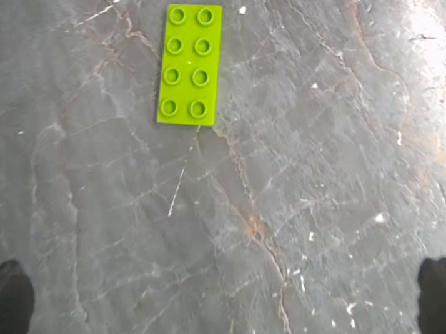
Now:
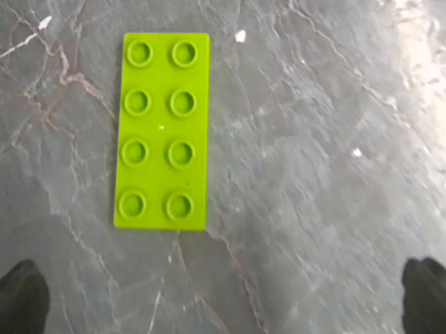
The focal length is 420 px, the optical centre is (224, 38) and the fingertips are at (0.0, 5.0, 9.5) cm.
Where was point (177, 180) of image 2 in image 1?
[197, 93]
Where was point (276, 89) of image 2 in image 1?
[264, 44]
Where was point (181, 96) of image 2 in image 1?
[202, 42]
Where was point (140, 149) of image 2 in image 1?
[175, 73]
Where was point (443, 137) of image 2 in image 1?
[372, 78]
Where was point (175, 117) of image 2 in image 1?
[197, 55]
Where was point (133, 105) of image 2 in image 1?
[172, 47]
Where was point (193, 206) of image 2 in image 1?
[206, 108]
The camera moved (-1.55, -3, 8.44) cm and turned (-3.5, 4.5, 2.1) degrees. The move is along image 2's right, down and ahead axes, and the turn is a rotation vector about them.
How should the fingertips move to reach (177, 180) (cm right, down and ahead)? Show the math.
In image 1: (197, 93)
Lens distortion: small
Corrected for the turn = (197, 93) rotated by (3.5, -4.5, -2.1) degrees = (165, 69)
Parallax in y = 69 − 180 = -111 px
Pixels from centre = 69 − 38 = 31 px
Depth = (focal length × move down − pixels from centre × move ahead) ÷ parallax = (420 × (-3) − 31 × 8.44) ÷ (-111) = (-1260 − 261.64) ÷ (-111) = -1521.64 ÷ (-111) = 13.7 cm
Right of the camera ≈ -1.5 cm
Down from the camera ≈ 4.3 cm
Offset = (right, down, depth) − fingertips = (-1.5, 4.3, 13.7) − (0.0, 5.0, 9.5) = (-1.5, -0.7, 4.2) cm
Would the fingertips close on that exact spot? no
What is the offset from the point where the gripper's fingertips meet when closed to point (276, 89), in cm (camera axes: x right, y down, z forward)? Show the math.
In image 1: (264, 44)
Lens distortion: small
Corrected for the turn = (264, 44) rotated by (3.5, -4.5, -2.1) degrees = (231, 17)
Parallax in y = 17 − 89 = -72 px
Pixels from centre = 17 − 38 = -21 px
Depth = (focal length × move down − pixels from centre × move ahead) ÷ parallax = (420 × (-3) − (-21) × 8.44) ÷ (-72) = (-1260 − (-177.24)) ÷ (-72) = -1082.76 ÷ (-72) = 15.0 cm
Right of the camera = (x − centre x) × depth ÷ focal length = (276 − 224) × 15.0 ÷ 420 = 1.9 cm
Down from the camera = (y − centre y) × depth ÷ focal length = (89 − 38) × 15.0 ÷ 420 = 1.8 cm
Offset = (right, down, depth) − fingertips = (1.9, 1.8, 15.0) − (0.0, 5.0, 9.5) = (1.9, -3.2, 5.5) cm
Would the fingertips close on that exact spot? no
